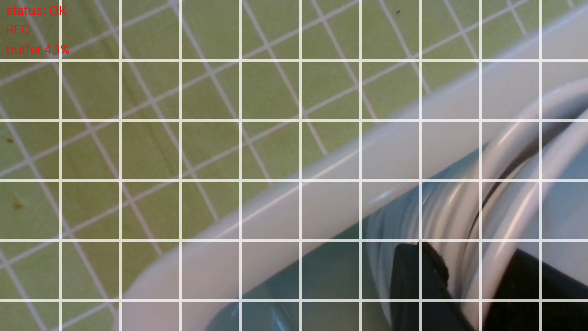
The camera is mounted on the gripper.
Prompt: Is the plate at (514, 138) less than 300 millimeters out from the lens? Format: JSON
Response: {"result": true}

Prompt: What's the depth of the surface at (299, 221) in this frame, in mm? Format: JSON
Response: {"result_mm": 111}

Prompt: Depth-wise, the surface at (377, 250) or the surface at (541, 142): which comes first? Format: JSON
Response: {"result": "surface at (541, 142)"}

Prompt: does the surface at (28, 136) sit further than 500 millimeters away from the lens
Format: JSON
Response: {"result": false}

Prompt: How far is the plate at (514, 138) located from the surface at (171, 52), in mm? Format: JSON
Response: {"result_mm": 204}

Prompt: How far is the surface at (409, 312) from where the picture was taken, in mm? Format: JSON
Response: {"result_mm": 83}

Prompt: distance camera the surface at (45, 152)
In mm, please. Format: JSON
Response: {"result_mm": 242}

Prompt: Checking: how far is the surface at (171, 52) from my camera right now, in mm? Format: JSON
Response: {"result_mm": 254}

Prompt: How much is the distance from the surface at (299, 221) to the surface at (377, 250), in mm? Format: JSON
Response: {"result_mm": 106}

